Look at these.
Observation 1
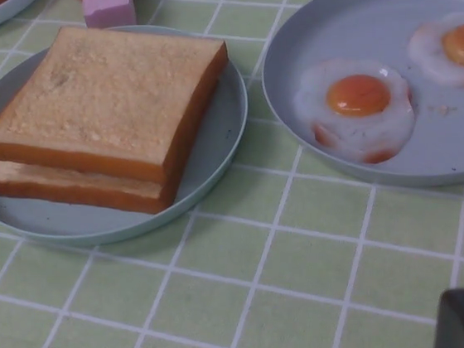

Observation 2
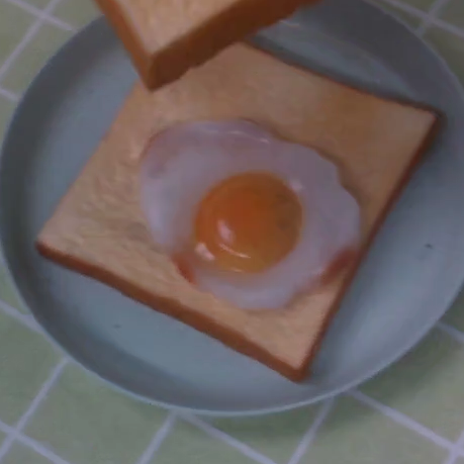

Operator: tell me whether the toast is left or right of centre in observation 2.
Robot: right
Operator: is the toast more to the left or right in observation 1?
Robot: left
